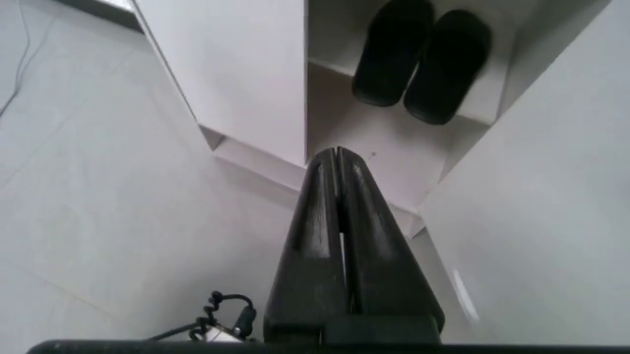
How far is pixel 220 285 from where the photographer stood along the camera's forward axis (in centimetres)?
70.8

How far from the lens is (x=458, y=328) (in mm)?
631

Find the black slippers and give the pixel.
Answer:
(423, 59)
